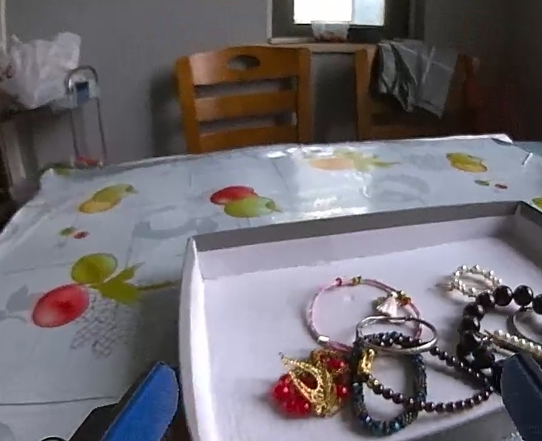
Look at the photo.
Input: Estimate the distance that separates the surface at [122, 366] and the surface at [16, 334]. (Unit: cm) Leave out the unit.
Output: 10
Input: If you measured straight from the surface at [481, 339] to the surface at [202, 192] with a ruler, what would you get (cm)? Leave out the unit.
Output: 34
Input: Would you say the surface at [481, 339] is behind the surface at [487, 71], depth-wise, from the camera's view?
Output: no
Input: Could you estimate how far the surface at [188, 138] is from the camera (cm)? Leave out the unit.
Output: 119
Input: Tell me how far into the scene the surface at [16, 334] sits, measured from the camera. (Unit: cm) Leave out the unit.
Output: 25
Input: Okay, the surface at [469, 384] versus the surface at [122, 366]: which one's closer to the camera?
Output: surface at [469, 384]
